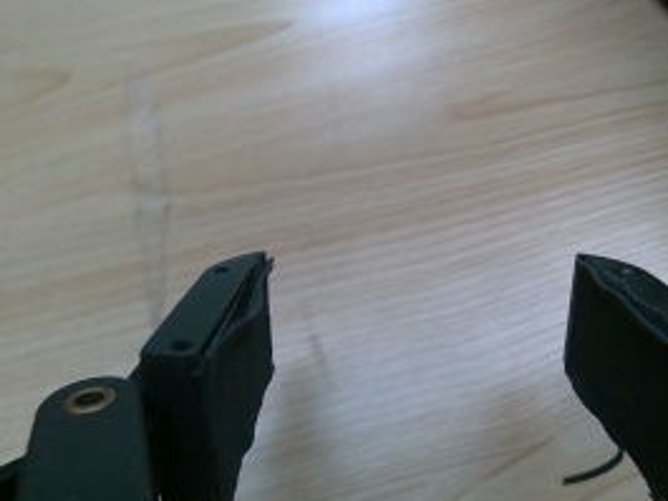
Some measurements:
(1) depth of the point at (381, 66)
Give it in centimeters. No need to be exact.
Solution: 17 centimetres.
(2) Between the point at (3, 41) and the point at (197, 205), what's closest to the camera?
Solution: The point at (197, 205).
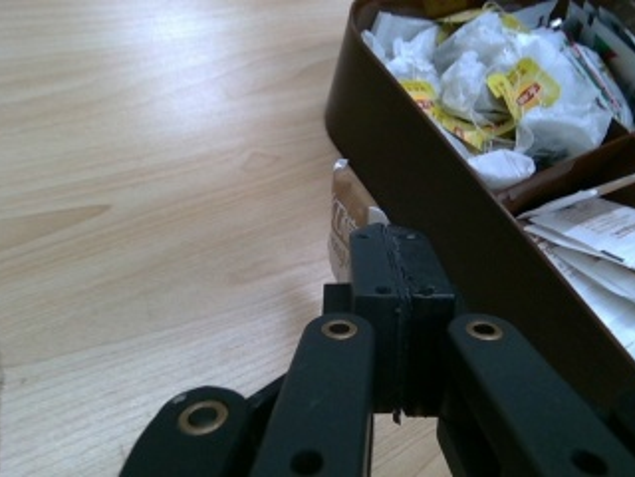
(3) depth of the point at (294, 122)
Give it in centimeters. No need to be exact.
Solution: 25 centimetres.
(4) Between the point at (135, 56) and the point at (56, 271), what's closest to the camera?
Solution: The point at (56, 271).
